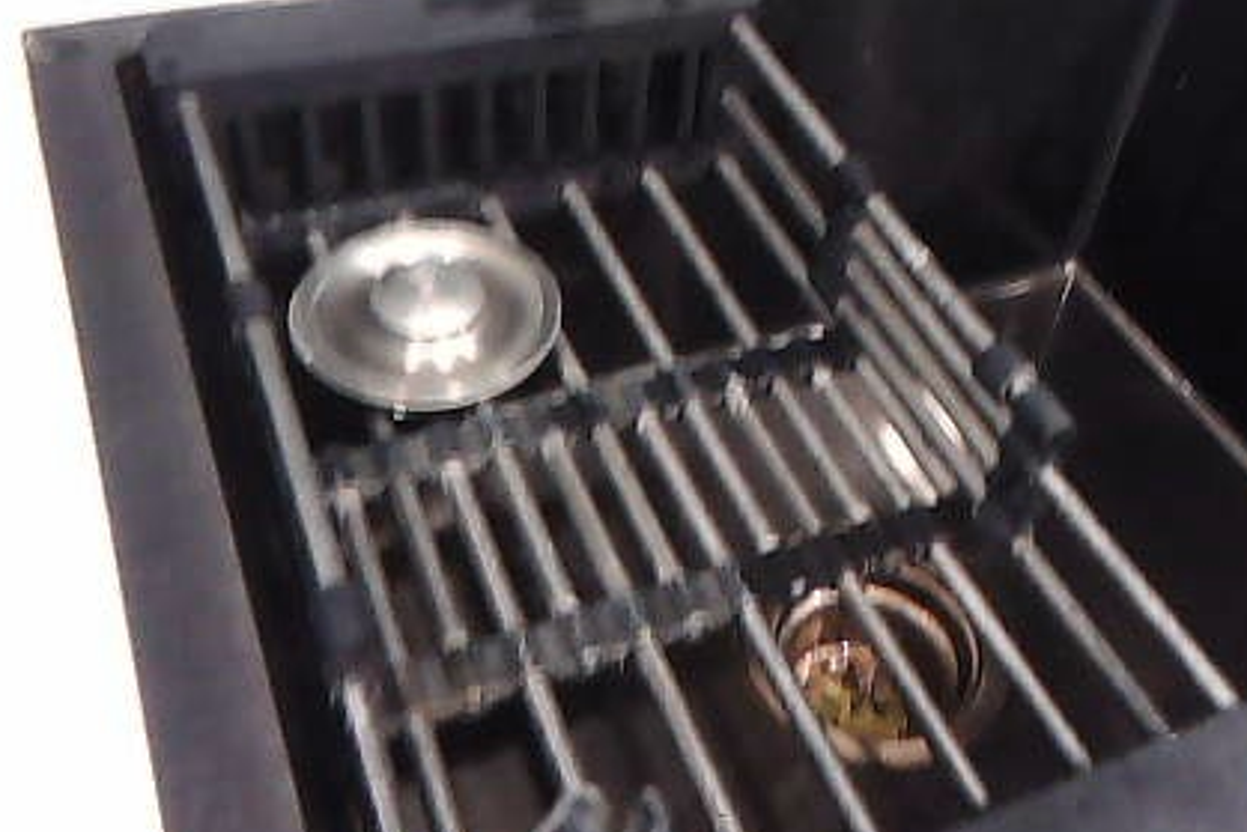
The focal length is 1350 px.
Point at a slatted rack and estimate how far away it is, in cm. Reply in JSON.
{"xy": [630, 514], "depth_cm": 40.5}
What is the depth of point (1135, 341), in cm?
68.3
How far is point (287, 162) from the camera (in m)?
0.465
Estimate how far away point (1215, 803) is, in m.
0.273
